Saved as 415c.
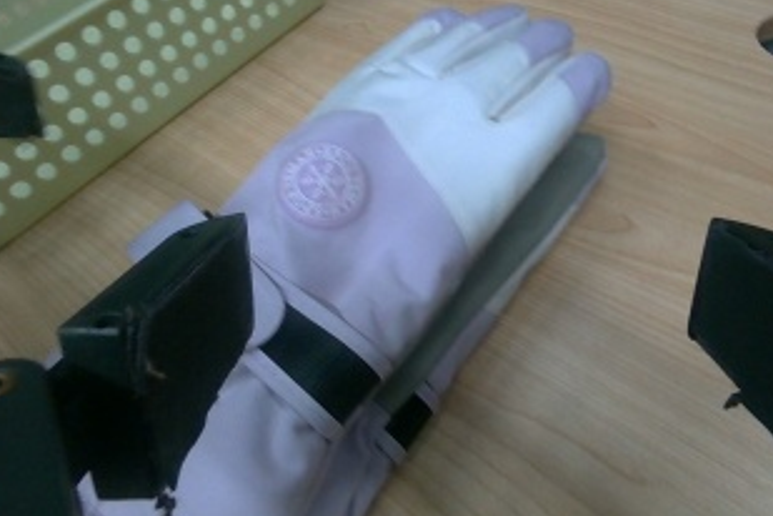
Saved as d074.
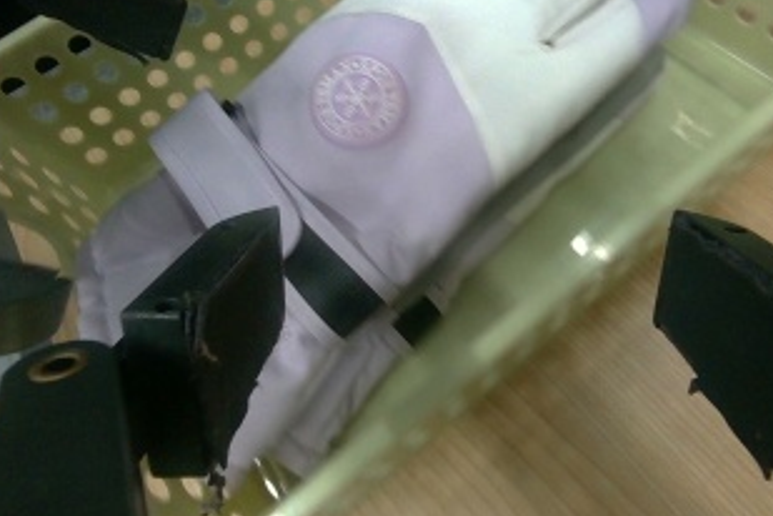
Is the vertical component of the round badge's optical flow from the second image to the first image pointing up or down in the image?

Down.

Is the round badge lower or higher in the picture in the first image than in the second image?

Lower.

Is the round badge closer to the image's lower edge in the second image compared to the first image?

No.

